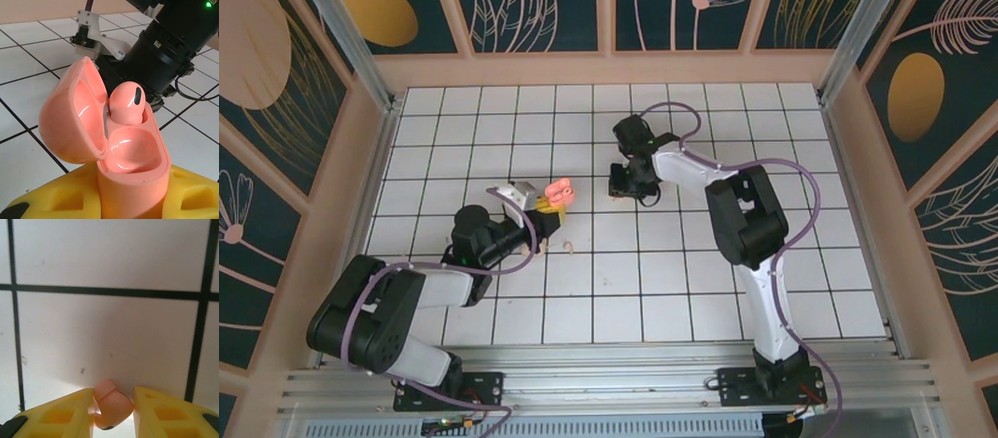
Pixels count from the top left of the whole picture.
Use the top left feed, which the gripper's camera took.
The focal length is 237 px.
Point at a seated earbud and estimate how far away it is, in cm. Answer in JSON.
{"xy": [126, 103], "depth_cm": 8.9}
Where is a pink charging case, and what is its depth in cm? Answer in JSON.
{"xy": [130, 177], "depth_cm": 6.1}
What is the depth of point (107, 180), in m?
0.062
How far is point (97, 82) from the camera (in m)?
0.098
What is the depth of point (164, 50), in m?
0.221
